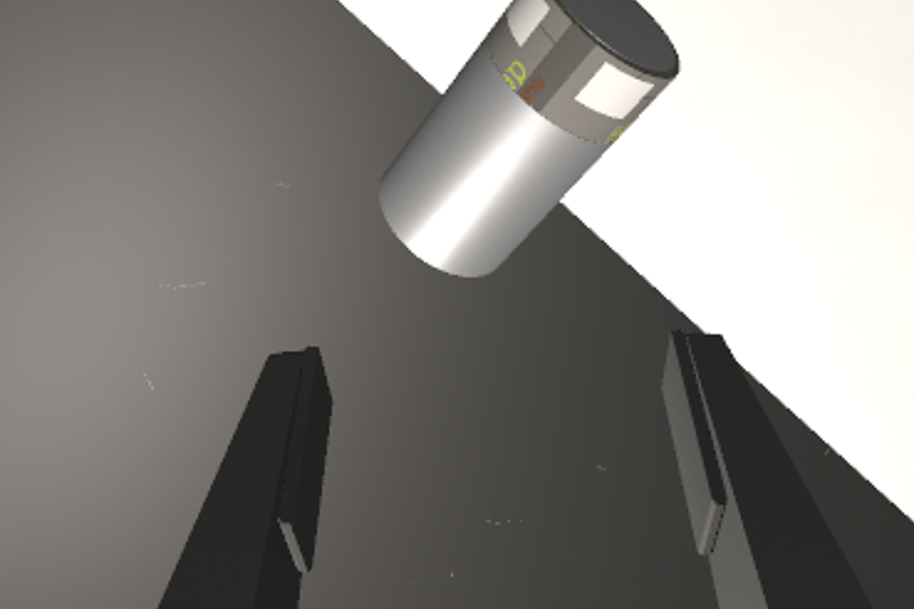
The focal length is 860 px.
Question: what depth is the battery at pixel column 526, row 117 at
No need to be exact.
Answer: 16 cm

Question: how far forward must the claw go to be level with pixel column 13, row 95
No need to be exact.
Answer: 8 cm

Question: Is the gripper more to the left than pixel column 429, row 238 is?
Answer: No

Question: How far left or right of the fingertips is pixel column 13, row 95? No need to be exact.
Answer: Left: 10 cm

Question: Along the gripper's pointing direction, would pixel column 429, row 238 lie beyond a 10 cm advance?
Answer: No

